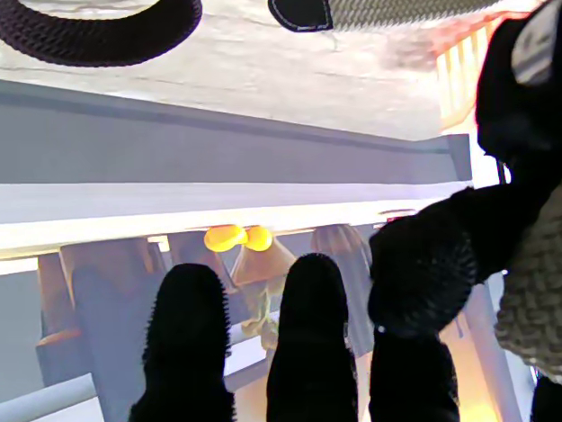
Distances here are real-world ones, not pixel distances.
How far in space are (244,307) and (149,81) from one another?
0.241 meters

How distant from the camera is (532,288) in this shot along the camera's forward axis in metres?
0.095

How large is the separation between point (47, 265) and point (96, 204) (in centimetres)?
6.7

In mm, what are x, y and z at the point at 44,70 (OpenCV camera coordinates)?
(-174, -106, 431)

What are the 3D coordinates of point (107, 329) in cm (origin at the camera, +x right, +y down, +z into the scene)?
(-13.7, 9.8, 44.1)

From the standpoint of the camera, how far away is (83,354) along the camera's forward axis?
0.421 metres

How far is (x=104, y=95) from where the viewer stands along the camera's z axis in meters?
0.505

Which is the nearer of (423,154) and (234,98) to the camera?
(234,98)

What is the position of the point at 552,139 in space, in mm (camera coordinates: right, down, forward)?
(59, -16, 98)

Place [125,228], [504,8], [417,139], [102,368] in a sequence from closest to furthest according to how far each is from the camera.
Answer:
[504,8], [102,368], [125,228], [417,139]

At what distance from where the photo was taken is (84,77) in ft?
1.476

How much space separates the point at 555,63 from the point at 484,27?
0.374 meters

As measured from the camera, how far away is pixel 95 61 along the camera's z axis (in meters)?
0.316

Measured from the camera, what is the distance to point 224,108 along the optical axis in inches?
22.75

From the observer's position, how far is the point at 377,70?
49.9 centimetres

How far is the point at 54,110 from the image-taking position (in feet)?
1.545

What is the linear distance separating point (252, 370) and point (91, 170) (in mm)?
245

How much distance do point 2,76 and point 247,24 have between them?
0.196 m

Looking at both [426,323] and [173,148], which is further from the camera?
[173,148]

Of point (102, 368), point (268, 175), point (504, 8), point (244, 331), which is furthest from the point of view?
point (268, 175)

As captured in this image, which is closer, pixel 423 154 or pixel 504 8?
pixel 504 8

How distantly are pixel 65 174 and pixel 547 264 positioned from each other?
0.432 metres

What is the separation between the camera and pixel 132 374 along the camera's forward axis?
1.449ft
